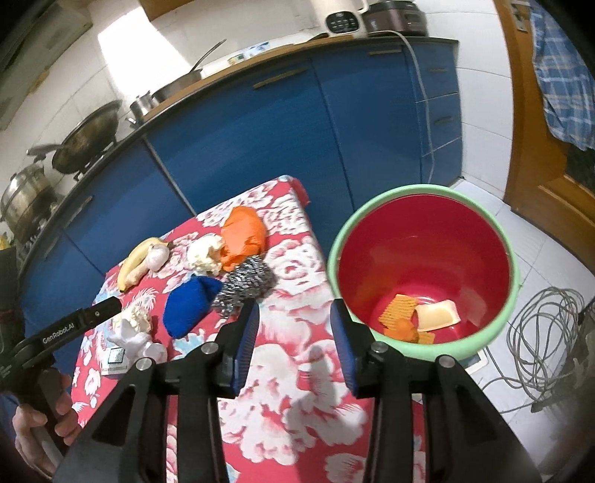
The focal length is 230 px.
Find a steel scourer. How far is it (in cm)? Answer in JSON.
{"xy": [247, 284], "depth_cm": 22.9}
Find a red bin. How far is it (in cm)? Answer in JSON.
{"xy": [424, 268], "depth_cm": 38.0}
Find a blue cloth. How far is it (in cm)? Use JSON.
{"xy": [189, 303], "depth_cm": 24.6}
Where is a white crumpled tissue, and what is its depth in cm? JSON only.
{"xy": [132, 340], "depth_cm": 20.9}
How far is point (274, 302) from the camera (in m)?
0.24
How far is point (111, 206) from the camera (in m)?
0.46
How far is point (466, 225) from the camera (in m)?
0.27
